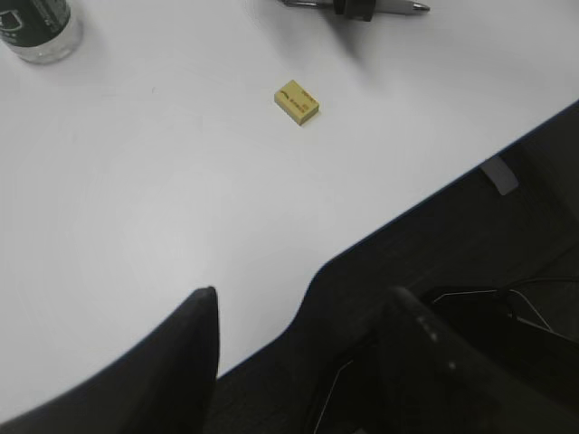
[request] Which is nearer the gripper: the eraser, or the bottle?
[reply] The eraser.
